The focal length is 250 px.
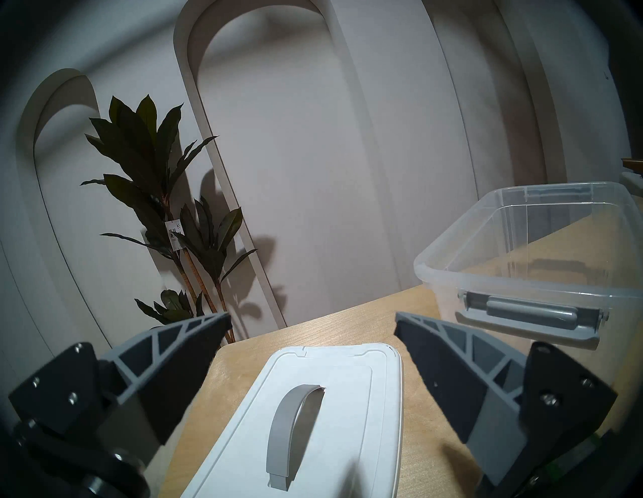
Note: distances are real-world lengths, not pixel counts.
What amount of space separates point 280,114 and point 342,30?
0.52m

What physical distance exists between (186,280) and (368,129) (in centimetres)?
115.0

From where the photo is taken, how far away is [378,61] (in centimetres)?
108.2

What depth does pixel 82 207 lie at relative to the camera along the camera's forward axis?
129.5 cm

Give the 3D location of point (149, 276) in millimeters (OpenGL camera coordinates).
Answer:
(-1052, -182, -1431)

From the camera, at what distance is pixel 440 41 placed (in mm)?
1248

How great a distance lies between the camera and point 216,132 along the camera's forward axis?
128.4 centimetres

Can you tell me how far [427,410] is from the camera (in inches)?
9.43

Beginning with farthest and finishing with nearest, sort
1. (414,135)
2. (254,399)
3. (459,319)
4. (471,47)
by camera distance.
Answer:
1. (471,47)
2. (414,135)
3. (254,399)
4. (459,319)

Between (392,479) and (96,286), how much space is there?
6.582 ft

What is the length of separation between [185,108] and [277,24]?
0.71 metres

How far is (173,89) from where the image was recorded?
1.03 metres

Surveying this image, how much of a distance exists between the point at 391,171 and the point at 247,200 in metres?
0.81

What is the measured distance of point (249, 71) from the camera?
121.7cm

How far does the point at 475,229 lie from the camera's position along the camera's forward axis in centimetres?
29.6

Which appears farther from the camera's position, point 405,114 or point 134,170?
point 405,114

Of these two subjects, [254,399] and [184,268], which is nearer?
[254,399]

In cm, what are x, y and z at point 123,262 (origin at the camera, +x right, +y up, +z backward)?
(-122.2, -9.5, -140.0)

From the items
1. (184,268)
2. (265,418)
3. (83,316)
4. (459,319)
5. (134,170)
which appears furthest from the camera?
(83,316)

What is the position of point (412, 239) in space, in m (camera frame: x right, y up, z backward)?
(0.523, 0.043, -1.327)

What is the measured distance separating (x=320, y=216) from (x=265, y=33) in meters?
1.07

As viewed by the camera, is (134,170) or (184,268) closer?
(134,170)

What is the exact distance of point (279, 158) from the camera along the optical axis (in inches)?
52.68
